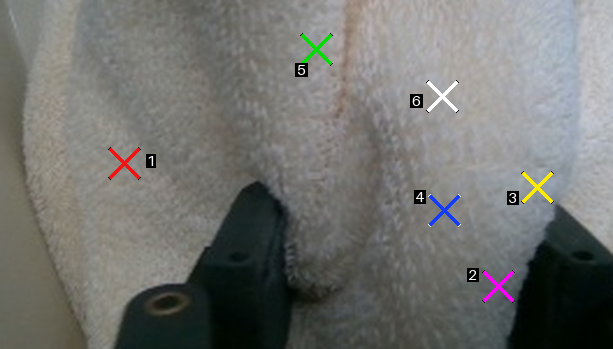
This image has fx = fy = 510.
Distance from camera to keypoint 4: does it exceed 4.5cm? Yes.
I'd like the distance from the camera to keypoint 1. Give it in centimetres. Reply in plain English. Depth: 11.2cm.
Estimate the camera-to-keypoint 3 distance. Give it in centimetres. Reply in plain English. I'd estimate 7.7cm.
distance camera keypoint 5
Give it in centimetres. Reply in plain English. It's roughly 8.7cm from the lens.
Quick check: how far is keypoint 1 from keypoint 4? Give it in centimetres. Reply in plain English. Close to 7.1cm.
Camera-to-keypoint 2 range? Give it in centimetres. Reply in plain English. Looks like 7.6cm.
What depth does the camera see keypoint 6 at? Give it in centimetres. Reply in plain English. 8.0cm or so.
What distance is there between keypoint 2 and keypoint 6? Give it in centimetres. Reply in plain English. About 3.1cm, straight-line.
